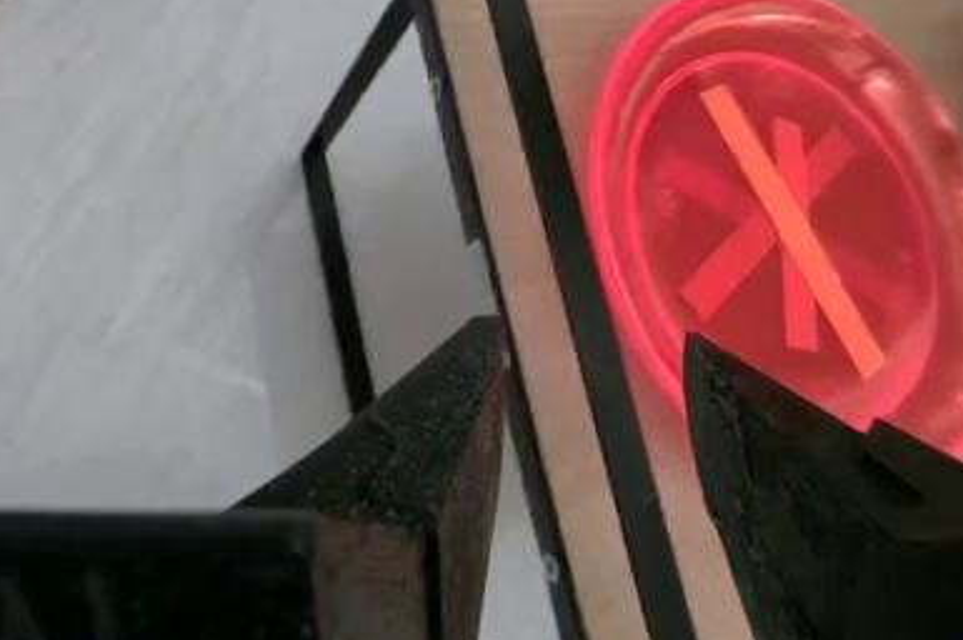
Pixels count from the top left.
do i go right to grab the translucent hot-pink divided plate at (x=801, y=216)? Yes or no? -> Yes.
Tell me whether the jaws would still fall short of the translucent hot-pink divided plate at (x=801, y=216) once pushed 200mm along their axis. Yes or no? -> No.
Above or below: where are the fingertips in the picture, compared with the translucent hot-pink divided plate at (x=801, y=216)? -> Below.
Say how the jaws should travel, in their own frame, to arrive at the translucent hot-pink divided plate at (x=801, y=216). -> Right 81mm, down 35mm, forward 137mm.
